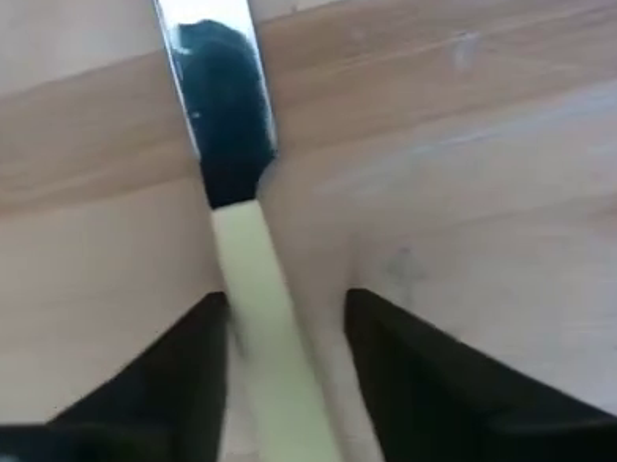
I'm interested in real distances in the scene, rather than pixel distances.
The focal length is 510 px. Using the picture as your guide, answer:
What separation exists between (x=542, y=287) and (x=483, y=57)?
44 millimetres

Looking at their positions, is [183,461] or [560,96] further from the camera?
[560,96]

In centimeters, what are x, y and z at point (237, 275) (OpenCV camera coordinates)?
(-1.3, 0.8, 9.4)

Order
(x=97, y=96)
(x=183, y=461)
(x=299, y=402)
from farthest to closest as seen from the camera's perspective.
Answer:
1. (x=299, y=402)
2. (x=97, y=96)
3. (x=183, y=461)

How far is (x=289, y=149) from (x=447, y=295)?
42 mm

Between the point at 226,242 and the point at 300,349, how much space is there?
1.01 inches

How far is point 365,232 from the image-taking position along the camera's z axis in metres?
0.098

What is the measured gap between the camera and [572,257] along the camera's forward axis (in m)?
0.100

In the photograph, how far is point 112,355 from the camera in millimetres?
104

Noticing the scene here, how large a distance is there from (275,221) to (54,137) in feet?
0.144

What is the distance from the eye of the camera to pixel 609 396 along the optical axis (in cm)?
11.0

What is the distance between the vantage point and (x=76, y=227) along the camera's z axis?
0.094 metres

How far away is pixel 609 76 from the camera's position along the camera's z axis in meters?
0.089

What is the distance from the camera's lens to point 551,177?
3.72 inches

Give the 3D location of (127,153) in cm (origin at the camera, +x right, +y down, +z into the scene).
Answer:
(-3.2, -1.4, 8.7)

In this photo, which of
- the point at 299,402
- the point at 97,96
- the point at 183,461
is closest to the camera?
the point at 183,461

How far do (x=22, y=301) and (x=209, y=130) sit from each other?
54 mm

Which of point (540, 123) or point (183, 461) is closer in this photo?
point (183, 461)

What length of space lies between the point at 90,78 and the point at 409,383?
2.81 inches

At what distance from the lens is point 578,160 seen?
94 mm

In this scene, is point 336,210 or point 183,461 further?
point 336,210

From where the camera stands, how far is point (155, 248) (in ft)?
0.312

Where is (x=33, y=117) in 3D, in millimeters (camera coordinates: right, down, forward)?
(-49, -20, 85)
